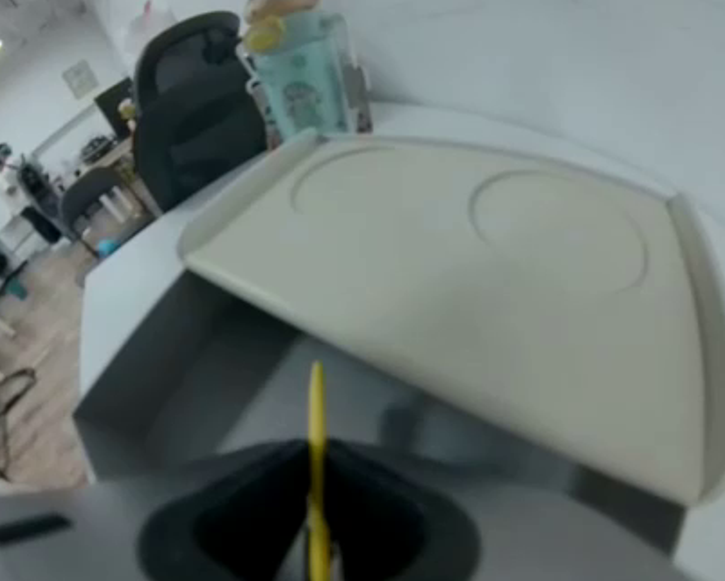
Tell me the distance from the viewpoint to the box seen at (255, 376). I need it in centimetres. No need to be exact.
15 centimetres

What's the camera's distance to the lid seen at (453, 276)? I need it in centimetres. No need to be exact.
10 centimetres

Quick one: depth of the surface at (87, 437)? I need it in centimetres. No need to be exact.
8 centimetres

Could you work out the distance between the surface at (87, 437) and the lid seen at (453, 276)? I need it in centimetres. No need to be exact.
18 centimetres

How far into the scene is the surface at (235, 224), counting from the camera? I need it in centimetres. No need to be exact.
14 centimetres

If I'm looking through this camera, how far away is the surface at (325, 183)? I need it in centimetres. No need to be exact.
15 centimetres

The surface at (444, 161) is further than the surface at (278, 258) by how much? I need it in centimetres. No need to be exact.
3 centimetres

